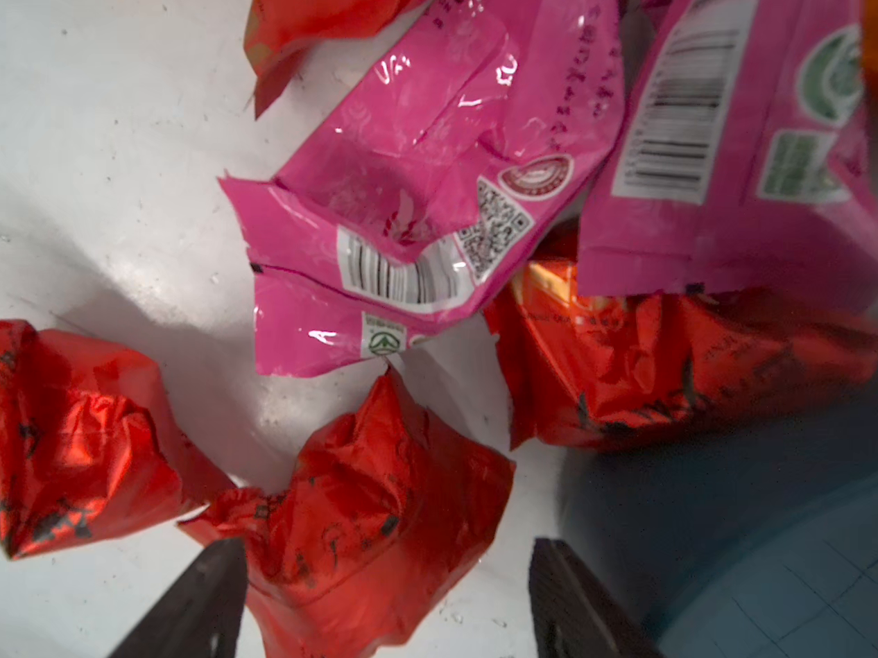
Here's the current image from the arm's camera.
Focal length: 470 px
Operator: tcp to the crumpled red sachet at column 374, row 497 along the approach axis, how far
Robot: 0.015 meters
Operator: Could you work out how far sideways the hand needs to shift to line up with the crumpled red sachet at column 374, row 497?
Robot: left by 0.005 meters
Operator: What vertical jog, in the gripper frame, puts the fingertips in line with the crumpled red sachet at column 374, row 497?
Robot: up by 0.002 meters
